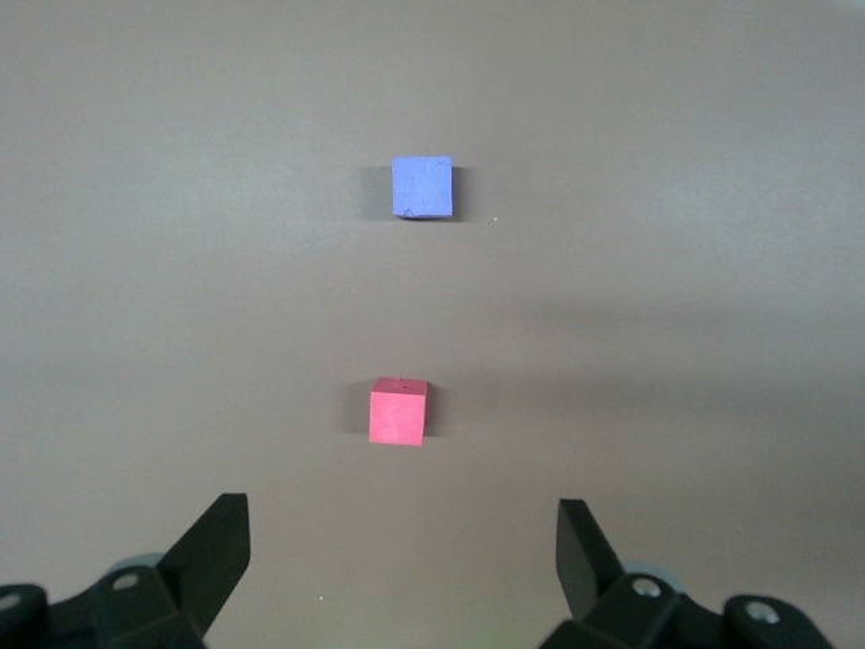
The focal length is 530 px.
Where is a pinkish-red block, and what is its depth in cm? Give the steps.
Location: (398, 399)
Edge pixels: (394, 444), (400, 379)
Apparent span = √((400 - 394)² + (444 - 379)²) = 65 px
Real span ≈ 7.5 cm
Distance = focal length · real span / apparent span = 530 · 7.5 / 65 = 61.2 cm
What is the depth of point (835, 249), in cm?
60.0
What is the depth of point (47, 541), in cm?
67.4
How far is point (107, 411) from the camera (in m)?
0.64
